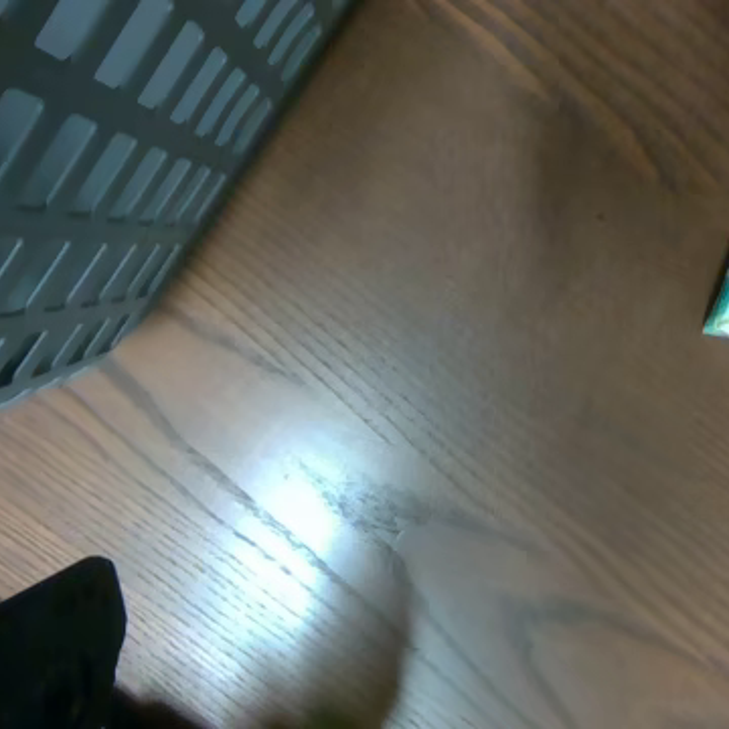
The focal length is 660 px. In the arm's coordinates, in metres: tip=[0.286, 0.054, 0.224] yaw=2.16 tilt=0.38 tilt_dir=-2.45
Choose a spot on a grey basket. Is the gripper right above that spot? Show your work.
Grey basket: pixel (21, 134)
Where the gripper would land: (449, 397)
Offset right in the image ≈ -0.100 m
Offset up in the image ≈ 0.082 m
Image right, in the arm's axes = (cos(yaw), sin(yaw)) = (cos(2.16), sin(2.16)) = (-0.556, 0.831)
Image up, in the arm's axes = (-sin(yaw), cos(yaw)) = (-0.831, -0.556)
Move = offset right × image right + offset up × image up = -0.100 × (-0.556, 0.831) + 0.082 × (-0.831, -0.556) = (-0.013, -0.129) m
Target = tip + move = (0.286, 0.054) + (-0.013, -0.129) = (0.273, -0.075) m
Length of the move = √((-0.013)² + (-0.129)²) = 0.130 m
Lined up (within 0.02 m)? 0.130 ≥ 0.02, so no
